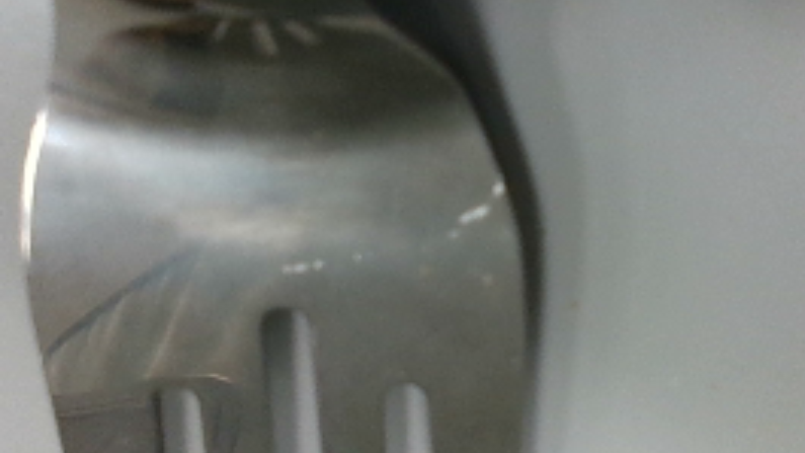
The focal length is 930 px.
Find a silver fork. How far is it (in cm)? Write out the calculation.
Position in the image: (250, 153)
Endpoints: (28, 231), (514, 231)
Apparent size = 514 - 28 = 486 px
Actual size ≈ 3.8 cm
Distance = focal length * actual size / apparent size = 930 * 3.8 / 486 = 7.3 cm
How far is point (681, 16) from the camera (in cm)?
7.8
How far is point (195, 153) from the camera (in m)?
0.072
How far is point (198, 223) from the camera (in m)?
0.074
